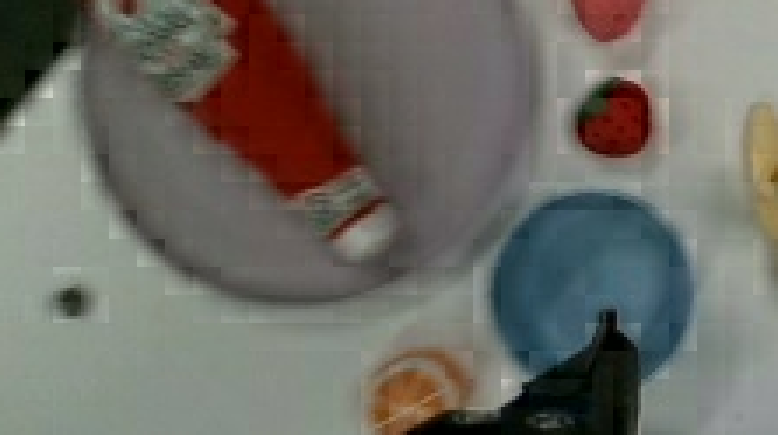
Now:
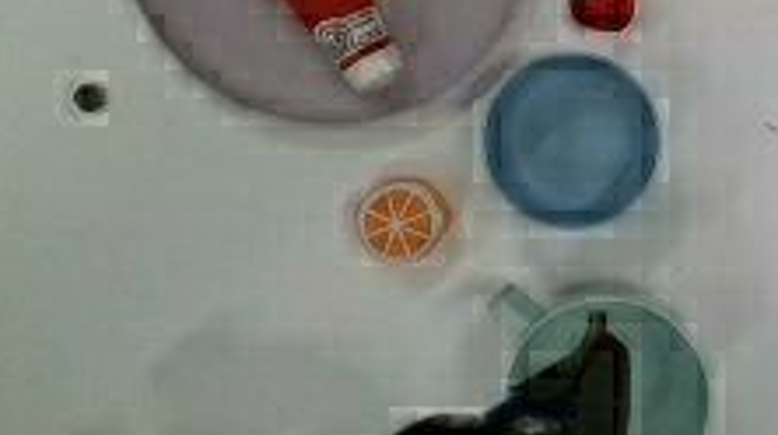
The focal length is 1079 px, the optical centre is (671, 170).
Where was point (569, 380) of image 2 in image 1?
on the gripper
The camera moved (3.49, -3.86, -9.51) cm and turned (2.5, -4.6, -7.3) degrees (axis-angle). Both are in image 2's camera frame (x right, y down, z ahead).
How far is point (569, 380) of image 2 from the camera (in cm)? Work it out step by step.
Same point in image 1: it moves with the camera, so can't triangulate
Depth ≈ 13.4 cm
